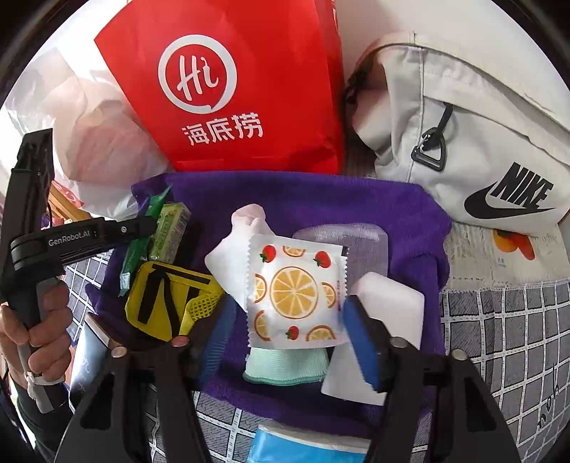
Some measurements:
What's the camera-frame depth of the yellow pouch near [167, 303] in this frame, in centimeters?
around 17.7 cm
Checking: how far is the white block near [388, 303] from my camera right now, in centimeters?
around 11.9 cm
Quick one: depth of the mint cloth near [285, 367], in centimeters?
around 13.5 cm
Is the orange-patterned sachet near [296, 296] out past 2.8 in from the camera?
yes
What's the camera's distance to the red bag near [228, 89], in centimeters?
around 15.0 cm
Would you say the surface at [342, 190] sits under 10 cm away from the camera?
no
